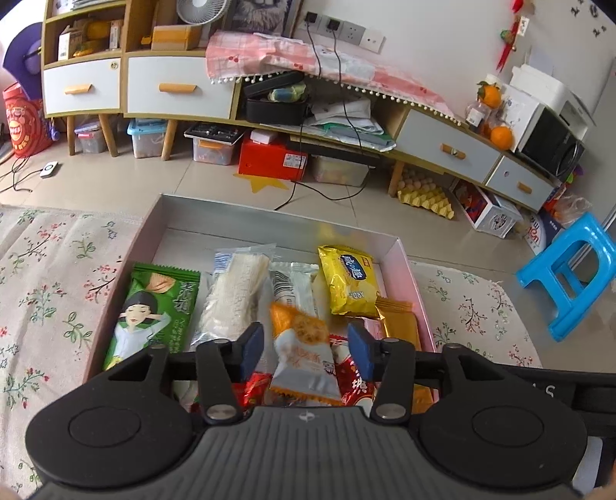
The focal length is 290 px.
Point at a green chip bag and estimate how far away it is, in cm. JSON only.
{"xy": [159, 304], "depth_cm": 16.9}
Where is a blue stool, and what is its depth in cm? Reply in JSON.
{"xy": [550, 262], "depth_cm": 84.8}
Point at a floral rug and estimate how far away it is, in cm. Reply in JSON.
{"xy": [61, 259], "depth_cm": 20.5}
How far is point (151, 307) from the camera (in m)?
0.17
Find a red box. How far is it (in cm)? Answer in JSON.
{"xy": [264, 160], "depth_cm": 90.9}
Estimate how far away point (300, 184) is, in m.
0.98
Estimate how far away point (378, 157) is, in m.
0.93
